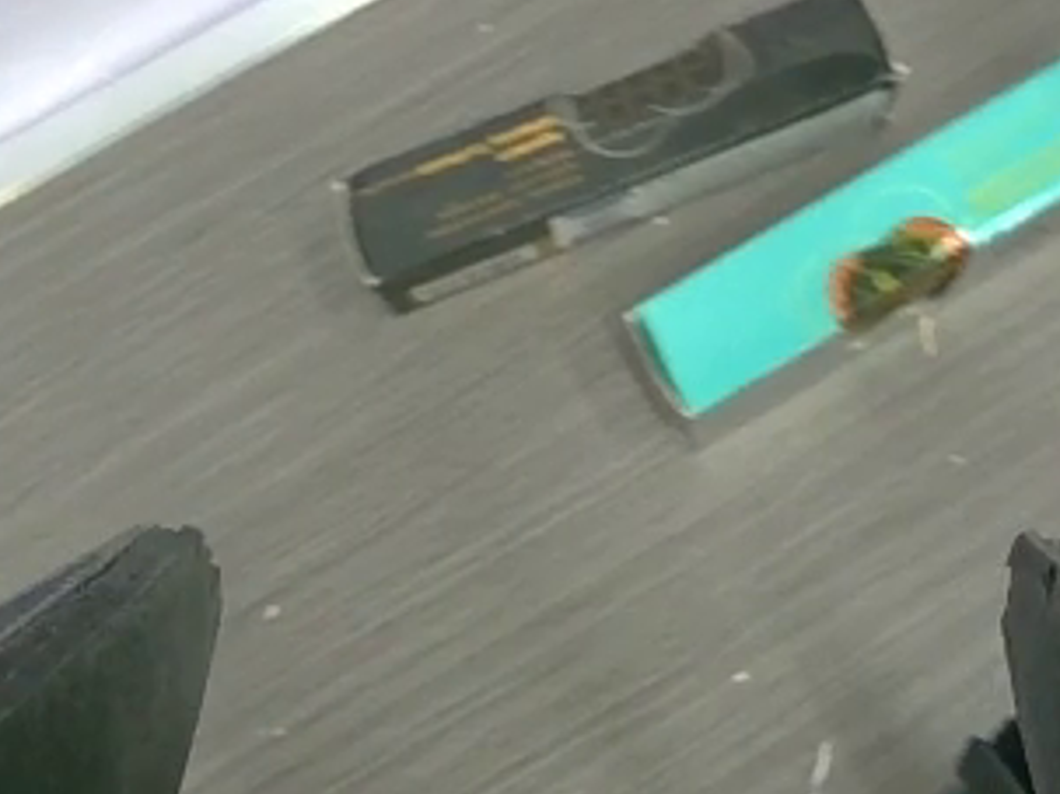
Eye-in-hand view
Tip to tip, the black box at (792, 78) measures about 18.4 cm.
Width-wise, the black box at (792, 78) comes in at 4.6 cm.
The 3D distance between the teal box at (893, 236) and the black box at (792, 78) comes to 6.4 cm.
